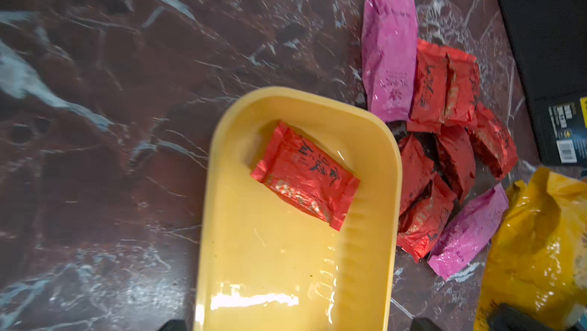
- Determine the length of the red sachet at column 297, row 170.
a: 1.4 inches
b: 3.8 inches
c: 2.3 inches
d: 0.9 inches
- b
- Can you tell how far the pink sachet at column 389, row 37 is from the camera?
a: 10.0 inches
b: 5.5 inches
- a
- Could you tell me the width of the red sachet at column 297, row 170?
a: 0.6 inches
b: 1.1 inches
c: 2.1 inches
- c
